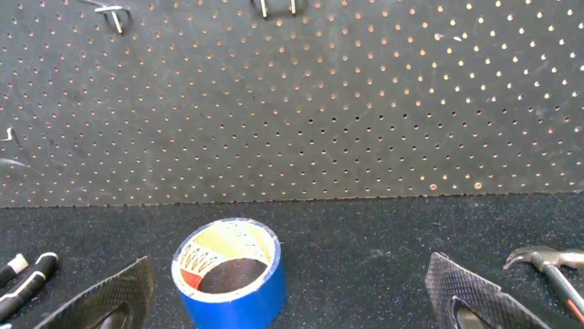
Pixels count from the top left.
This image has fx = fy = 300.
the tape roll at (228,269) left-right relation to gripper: left
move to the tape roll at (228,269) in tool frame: left 6.4 cm; down 15.3 cm; forward 13.7 cm
